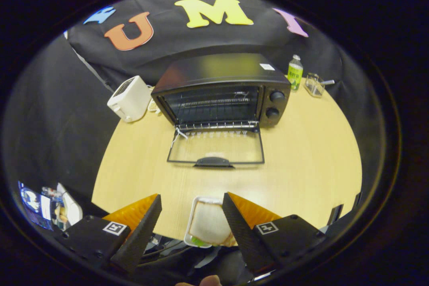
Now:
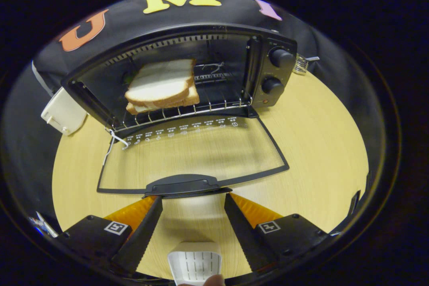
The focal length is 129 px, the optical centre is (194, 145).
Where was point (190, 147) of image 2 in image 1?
[221, 144]
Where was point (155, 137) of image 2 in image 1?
[203, 135]
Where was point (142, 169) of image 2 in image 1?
[193, 152]
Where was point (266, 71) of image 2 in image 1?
[267, 105]
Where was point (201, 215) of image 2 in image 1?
[219, 179]
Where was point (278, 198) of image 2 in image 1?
[261, 178]
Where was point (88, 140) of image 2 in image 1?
[151, 131]
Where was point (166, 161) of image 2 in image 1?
[207, 149]
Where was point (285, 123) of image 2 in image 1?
[280, 137]
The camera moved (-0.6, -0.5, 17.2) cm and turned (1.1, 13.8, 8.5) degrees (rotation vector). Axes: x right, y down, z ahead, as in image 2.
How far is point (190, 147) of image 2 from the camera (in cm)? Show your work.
Same point in image 1: (221, 144)
Lens distortion: small
Corrected for the turn = (221, 144) rotated by (-1.1, -13.8, -8.5) degrees = (189, 145)
Disparity in y = 145 − 147 = -2 px, too small to triangulate
Depth by eye ≈ 18.9 cm
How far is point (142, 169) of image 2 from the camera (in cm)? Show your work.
Same point in image 1: (193, 152)
Lens distortion: too large to triangulate
Depth by eye ≈ 18.1 cm
